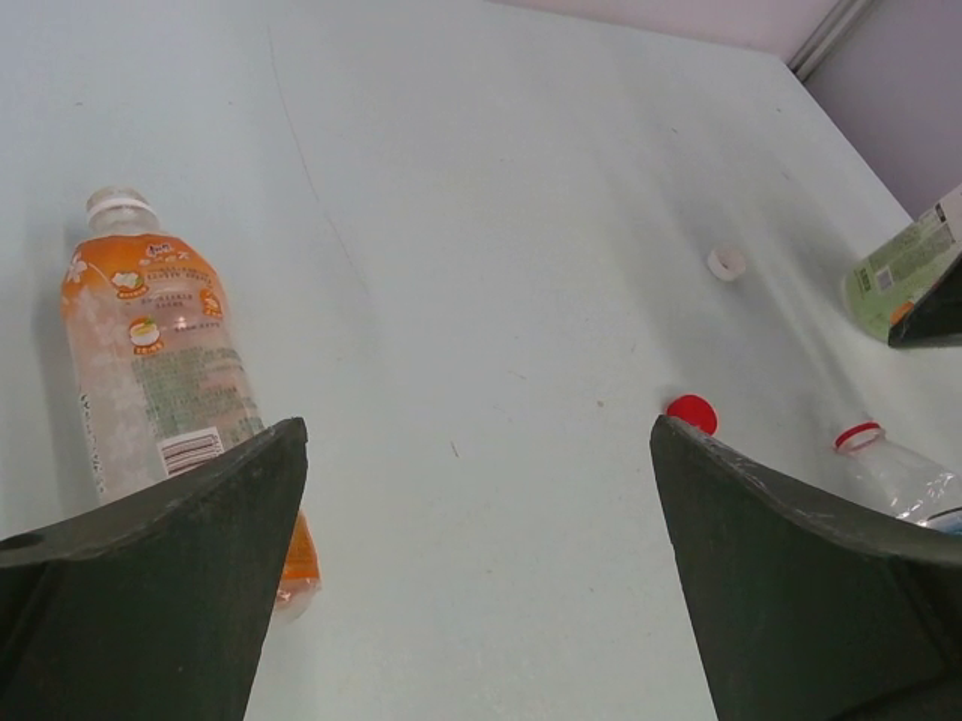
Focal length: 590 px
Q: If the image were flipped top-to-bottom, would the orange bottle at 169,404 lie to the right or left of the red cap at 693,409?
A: left
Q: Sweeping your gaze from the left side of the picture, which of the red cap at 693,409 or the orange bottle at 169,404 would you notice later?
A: the red cap
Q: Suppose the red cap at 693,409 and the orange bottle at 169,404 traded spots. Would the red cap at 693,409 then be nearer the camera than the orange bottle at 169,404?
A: yes
